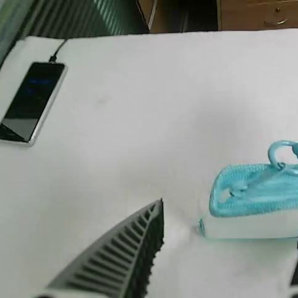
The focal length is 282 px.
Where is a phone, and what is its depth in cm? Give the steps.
Location: (28, 102)
Opposite edges: (12, 141), (56, 58)
Size in pixels = √((56 - 12)² + (141 - 58)²) = 94 px
Real size ≈ 14.6 cm
Distance = focal length × real size / size in pixels = 282 × 14.6 / 94 = 43.8 cm
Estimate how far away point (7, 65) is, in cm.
45.8
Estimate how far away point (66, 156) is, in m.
0.396
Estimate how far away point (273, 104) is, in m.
0.375
